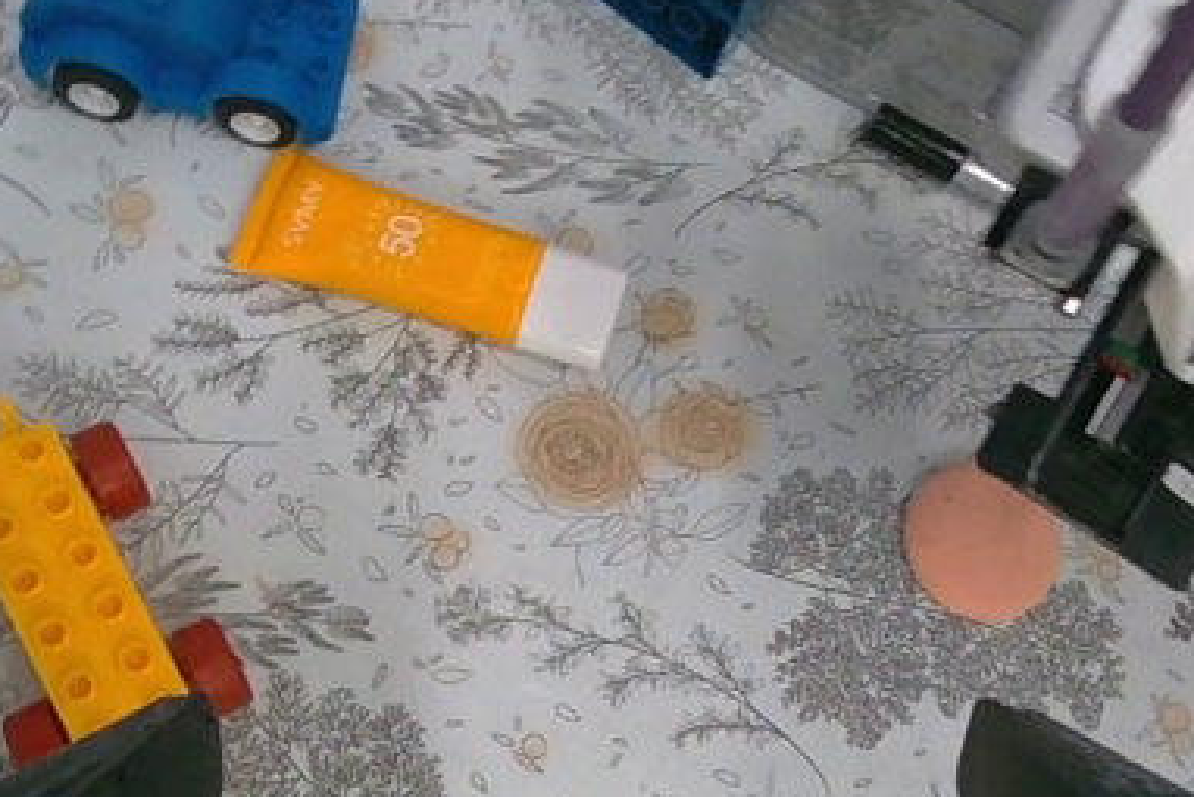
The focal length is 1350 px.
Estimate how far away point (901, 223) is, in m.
0.463
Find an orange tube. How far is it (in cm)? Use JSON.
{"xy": [345, 235], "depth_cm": 40.5}
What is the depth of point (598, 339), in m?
0.411
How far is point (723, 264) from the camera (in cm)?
44.6
